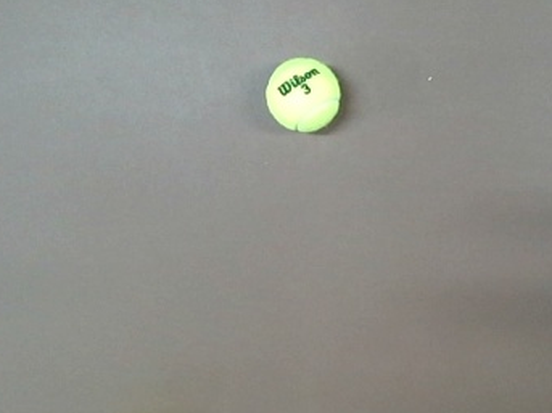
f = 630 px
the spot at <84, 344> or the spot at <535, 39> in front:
the spot at <535, 39>
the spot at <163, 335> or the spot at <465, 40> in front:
the spot at <465, 40>
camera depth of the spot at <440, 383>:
64.3 centimetres
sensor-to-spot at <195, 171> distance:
66.0 centimetres
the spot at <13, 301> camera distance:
71.3 centimetres
